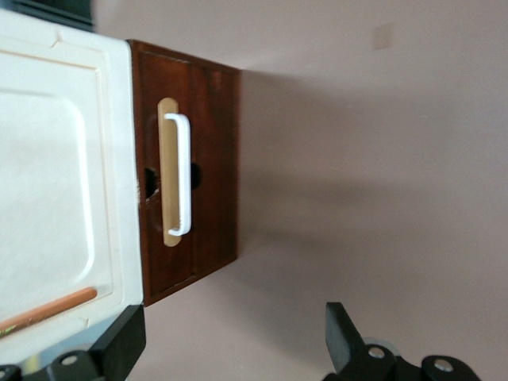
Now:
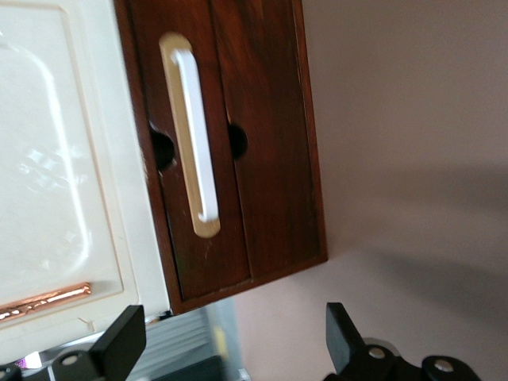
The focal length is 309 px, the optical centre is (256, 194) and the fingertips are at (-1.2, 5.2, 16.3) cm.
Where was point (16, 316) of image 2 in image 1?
[33, 321]
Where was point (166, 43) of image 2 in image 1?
[163, 105]
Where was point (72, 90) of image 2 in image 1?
[96, 134]
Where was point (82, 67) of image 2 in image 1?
[105, 116]
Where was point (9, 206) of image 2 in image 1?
[37, 228]
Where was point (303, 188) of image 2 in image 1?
[229, 209]
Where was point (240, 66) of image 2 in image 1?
[203, 123]
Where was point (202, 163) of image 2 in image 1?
[185, 194]
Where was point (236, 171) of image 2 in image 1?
[193, 197]
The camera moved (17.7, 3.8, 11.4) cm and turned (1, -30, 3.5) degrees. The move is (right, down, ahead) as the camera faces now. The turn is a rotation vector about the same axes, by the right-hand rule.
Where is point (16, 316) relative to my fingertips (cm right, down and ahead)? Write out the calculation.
In image 1: (33, 321)
Lens distortion: small
Corrected for the turn = (33, 321) rotated by (-1, 30, -3.5) degrees = (230, 310)
Disparity in x = 230 - 16 = 214 px
Pixels from centre = 230 - 256 = -26 px
Depth = (focal length * move right - pixels from centre * move ahead) / disparity = (309 * 17.7 - (-26) * 11.4) / 214 = (5469.3 - (-296.4)) / 214 = 5765.7 / 214 = 26.9 cm
Right of the camera = (x - centre x) * depth / focal length = (16 - 256) * 26.9 / 309 = -20.9 cm
Down from the camera = (y - centre y) * depth / focal length = (316 - 194) * 26.9 / 309 = 10.6 cm
From the fingertips = (right, down, depth) - fingertips = (-20.9, 10.6, 26.9) - (-1.2, 5.2, 16.3) = (-19.7, 5.4, 10.6) cm
Is that point where the fingertips would close? no
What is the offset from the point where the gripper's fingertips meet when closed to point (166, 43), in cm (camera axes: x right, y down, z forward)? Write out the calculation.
In image 1: (163, 105)
Lens distortion: small
Corrected for the turn = (163, 105) rotated by (-1, 30, -3.5) degrees = (324, 113)
Disparity in x = 324 - 166 = 158 px
Pixels from centre = 324 - 256 = 68 px
Depth = (focal length * move right - pixels from centre * move ahead) / disparity = (309 * 17.7 - 68 * 11.4) / 158 = (5469.3 - 775.2) / 158 = 4694.1 / 158 = 29.7 cm
Right of the camera ~ -8.7 cm
Down from the camera ~ -14.7 cm
From the fingertips = (right, down, depth) - fingertips = (-8.7, -14.7, 29.7) - (-1.2, 5.2, 16.3) = (-7.5, -19.9, 13.4) cm
Is that point where the fingertips would close? no
